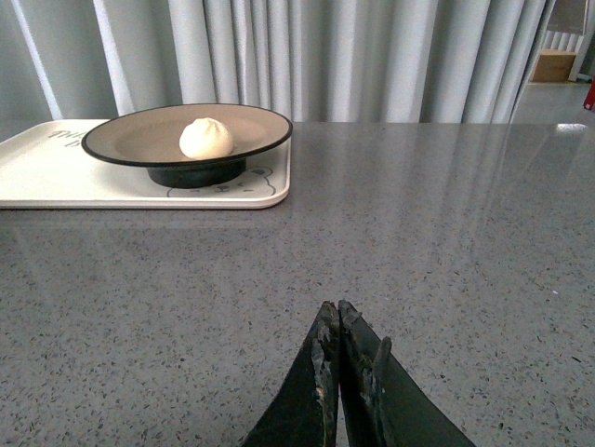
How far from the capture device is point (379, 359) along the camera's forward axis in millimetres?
74

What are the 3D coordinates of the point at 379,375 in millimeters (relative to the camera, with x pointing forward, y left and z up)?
(70, -15, -28)

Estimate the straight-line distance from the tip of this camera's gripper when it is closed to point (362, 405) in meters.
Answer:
0.03

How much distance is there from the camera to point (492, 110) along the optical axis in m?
0.63

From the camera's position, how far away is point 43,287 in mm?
267

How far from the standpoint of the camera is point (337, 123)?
0.64 meters

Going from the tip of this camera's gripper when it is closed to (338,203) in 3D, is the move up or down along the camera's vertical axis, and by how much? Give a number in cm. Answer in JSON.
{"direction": "up", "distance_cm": 4.8}

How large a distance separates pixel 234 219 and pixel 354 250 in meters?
0.12

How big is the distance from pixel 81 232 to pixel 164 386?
199 millimetres

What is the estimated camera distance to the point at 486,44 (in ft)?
1.89

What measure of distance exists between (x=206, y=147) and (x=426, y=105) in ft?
1.45

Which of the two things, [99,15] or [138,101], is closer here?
[99,15]

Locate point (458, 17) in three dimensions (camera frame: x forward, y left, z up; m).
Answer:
(0.560, -0.245, 0.322)

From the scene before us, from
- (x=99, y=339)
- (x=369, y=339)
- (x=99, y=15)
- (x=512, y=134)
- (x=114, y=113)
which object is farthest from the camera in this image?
(x=114, y=113)

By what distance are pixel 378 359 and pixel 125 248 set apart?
0.29m

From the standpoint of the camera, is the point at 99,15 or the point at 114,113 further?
the point at 114,113

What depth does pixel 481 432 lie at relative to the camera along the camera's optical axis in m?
0.18

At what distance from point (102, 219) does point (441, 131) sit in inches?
20.11

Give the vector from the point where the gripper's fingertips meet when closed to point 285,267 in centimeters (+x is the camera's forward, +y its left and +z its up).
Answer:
(18.7, 1.7, -0.8)

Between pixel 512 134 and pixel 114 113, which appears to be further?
pixel 114 113

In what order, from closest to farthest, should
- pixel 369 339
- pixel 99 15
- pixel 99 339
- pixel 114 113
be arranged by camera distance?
pixel 369 339, pixel 99 339, pixel 99 15, pixel 114 113

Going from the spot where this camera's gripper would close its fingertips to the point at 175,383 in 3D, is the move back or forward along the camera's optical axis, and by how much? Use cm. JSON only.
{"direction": "forward", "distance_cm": 9.8}

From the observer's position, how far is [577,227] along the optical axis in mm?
342

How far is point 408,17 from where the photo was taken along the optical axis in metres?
0.56

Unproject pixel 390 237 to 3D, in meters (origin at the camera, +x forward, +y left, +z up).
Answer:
(0.326, -0.082, -0.008)

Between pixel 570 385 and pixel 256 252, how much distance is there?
0.22 m

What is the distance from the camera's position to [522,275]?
0.28 m
